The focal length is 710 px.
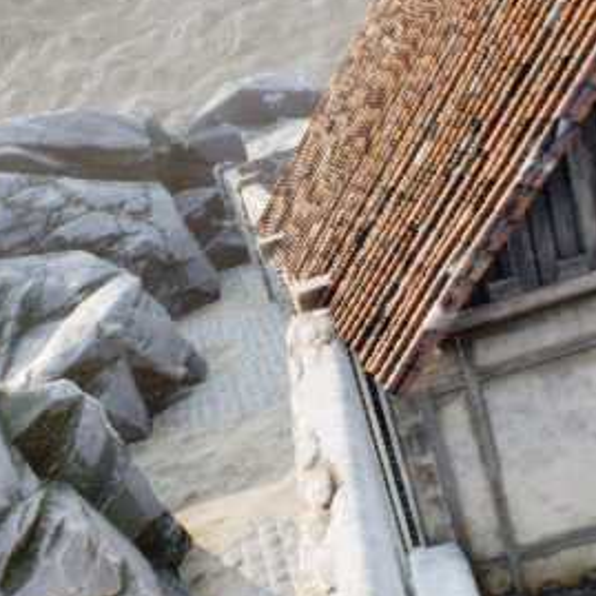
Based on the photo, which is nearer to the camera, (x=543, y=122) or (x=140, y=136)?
(x=543, y=122)

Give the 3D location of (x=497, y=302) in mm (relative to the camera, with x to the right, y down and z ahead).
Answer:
(1415, 52, 5709)

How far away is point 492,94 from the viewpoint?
19.3 ft

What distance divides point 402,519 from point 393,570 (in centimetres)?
288

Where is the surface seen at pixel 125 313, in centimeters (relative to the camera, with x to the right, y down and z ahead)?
(-347, 31, 1372)

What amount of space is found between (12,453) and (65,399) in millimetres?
1465

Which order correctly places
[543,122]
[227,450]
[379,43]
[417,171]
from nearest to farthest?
[543,122], [417,171], [379,43], [227,450]

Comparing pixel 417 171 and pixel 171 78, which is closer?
pixel 417 171

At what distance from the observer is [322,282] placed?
7388 mm

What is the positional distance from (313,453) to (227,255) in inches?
759

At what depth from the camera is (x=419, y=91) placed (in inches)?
300

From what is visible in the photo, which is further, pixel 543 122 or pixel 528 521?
pixel 528 521

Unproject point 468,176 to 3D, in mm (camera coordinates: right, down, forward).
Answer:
(1179, -874, 5622)

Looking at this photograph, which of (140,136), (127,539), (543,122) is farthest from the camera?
(140,136)

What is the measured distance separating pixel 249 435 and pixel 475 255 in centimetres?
748

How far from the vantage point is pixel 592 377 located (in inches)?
250

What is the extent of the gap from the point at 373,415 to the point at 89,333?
768cm

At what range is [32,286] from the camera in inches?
608

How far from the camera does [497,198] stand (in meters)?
5.07

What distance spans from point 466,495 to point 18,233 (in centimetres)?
1619

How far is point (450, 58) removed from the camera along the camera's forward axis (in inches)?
285

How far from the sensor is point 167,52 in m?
75.1

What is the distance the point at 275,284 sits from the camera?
55.4ft
